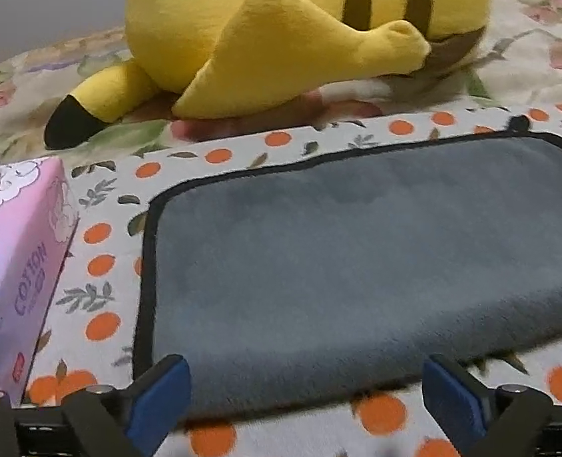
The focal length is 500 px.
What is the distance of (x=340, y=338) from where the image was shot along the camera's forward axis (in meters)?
0.21

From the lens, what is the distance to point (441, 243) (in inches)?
10.49

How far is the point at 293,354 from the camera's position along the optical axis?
0.685 feet

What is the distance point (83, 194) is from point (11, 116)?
11.51 inches

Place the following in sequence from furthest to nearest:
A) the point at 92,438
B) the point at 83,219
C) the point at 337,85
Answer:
1. the point at 337,85
2. the point at 83,219
3. the point at 92,438

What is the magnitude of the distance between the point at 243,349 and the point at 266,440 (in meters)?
0.04

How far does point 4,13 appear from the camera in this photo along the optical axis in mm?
1296

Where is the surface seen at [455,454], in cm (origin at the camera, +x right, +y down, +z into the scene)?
(7.3, 9.5, 18.4)

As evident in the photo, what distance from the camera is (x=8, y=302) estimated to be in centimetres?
22.3

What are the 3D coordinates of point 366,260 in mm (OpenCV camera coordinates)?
(45, 17, 261)

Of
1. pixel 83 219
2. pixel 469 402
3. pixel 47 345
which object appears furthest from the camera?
pixel 83 219

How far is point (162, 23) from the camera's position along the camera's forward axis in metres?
0.41

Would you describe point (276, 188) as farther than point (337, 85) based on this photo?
No

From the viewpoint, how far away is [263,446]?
198 millimetres

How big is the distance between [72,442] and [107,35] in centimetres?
77.9

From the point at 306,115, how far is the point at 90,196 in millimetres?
206

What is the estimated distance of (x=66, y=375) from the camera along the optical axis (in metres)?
0.23

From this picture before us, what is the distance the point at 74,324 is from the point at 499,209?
26.2 cm

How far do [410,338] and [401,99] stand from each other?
332 mm

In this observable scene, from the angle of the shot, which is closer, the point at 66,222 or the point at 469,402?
the point at 469,402

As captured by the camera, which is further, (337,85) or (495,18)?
(495,18)

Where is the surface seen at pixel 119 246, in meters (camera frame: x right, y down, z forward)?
(-0.105, 0.011, 0.312)

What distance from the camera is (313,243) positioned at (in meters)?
0.28
